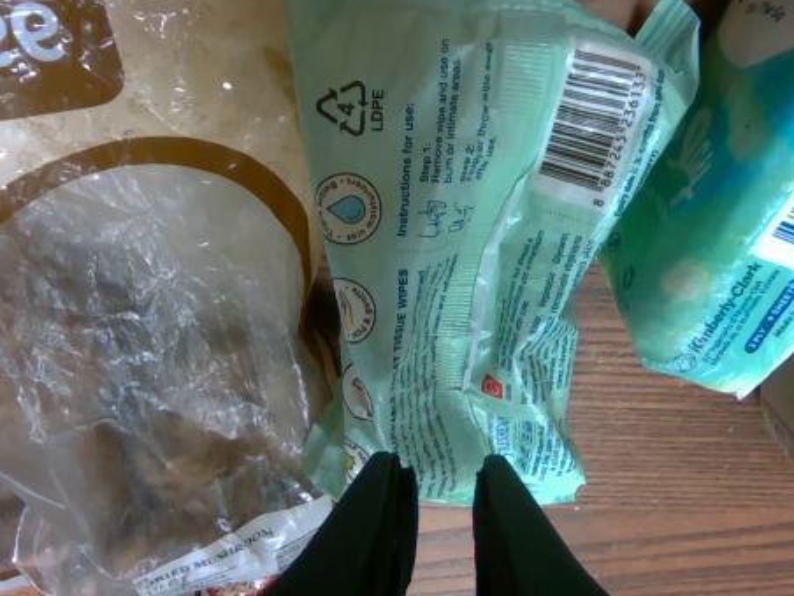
Suppose the robot is aiming for the tan PanTree pouch at (97, 245) but is positioned above the barcode at (605, 83) by mistake. To fix this, should it move left or right? left
If your eyes travel down the frame, which of the tan PanTree pouch at (97, 245) or the barcode at (605, 83) is the final one they meet? the tan PanTree pouch
Which of the two gets the smaller horizontal pixel coordinate, the barcode at (605, 83) or the tan PanTree pouch at (97, 245)? the tan PanTree pouch
